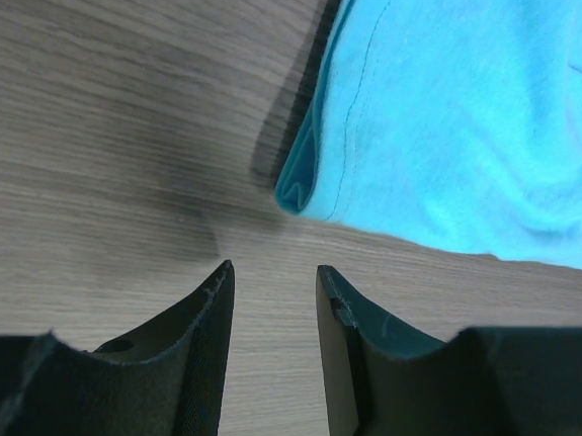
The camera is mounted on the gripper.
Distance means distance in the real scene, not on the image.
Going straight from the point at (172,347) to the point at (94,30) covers 3in.
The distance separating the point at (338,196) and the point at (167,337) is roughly 4in.
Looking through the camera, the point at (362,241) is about 7in away.
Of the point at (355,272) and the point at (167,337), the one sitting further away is the point at (355,272).
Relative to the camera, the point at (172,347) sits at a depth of 3in.
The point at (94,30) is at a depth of 4in.
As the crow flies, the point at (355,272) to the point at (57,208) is 5in.
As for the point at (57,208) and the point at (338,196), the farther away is the point at (338,196).
